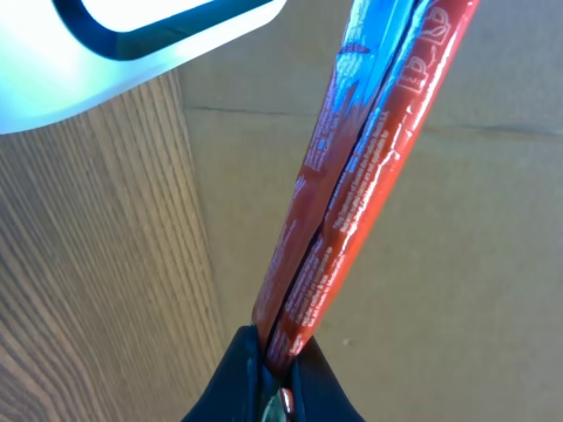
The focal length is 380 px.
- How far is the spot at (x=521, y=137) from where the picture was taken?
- 19.4 centimeters
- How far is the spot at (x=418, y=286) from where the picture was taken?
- 26.6 centimeters
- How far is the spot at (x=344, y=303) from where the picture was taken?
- 29.7 centimeters
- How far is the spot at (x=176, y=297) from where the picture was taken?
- 25.2 centimeters
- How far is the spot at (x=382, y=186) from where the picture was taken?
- 6.7 centimeters
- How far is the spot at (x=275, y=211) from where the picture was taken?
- 27.0 centimeters
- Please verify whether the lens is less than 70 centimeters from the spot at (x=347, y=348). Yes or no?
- yes
